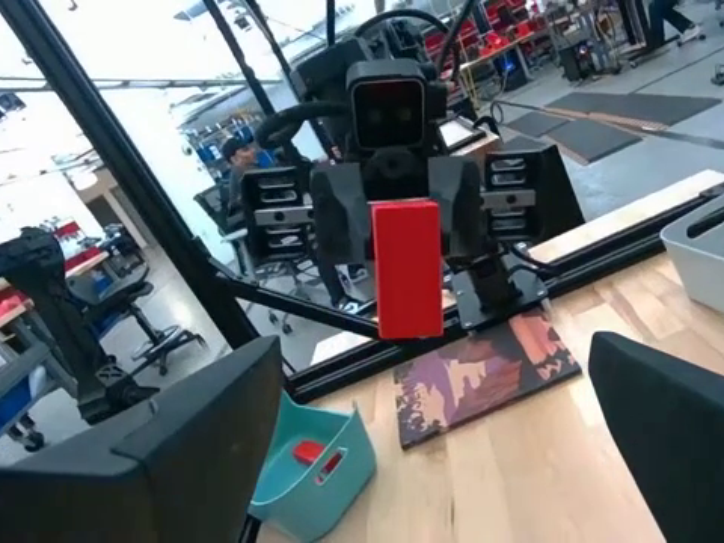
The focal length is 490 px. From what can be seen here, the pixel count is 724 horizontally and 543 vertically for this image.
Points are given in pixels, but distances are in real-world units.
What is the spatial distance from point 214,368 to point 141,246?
472.5cm

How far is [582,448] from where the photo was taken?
1.393 ft

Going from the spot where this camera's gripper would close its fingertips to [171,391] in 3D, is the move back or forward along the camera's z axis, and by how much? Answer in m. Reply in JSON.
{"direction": "back", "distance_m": 0.032}

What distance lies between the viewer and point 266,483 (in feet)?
1.872

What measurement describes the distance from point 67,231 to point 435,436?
15.461 ft

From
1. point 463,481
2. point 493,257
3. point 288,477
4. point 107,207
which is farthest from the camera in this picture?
point 107,207

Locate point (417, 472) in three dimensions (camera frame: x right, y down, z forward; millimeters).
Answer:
(58, 209, 503)

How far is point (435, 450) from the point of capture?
1.708 feet

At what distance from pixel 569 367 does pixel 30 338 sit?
3767 millimetres

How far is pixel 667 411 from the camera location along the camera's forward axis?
7.7 cm

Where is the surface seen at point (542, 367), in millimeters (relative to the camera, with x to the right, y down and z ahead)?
(205, 108, 538)

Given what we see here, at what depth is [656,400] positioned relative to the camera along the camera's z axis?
80 mm

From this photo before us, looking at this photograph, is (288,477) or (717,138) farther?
(717,138)

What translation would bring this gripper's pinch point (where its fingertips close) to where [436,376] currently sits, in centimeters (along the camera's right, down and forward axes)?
(7.9, 11.8, 51.9)

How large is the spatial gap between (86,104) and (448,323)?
542 millimetres

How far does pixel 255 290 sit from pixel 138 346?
3.789 metres

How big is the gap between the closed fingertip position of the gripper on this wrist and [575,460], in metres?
0.385

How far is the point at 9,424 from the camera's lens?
3.147m

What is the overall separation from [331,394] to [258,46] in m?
2.767

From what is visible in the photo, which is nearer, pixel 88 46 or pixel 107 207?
pixel 88 46

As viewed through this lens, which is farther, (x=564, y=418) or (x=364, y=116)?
(x=564, y=418)

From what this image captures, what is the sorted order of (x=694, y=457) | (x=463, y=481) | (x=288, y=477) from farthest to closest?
(x=288, y=477), (x=463, y=481), (x=694, y=457)

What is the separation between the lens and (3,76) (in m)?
3.509

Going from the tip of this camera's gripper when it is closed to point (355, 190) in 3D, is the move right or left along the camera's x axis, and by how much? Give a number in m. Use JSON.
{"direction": "left", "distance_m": 0.023}

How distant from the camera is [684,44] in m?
4.889

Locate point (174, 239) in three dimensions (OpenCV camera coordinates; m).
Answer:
(-0.248, -0.043, 0.669)

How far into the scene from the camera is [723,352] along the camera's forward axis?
43.5 cm
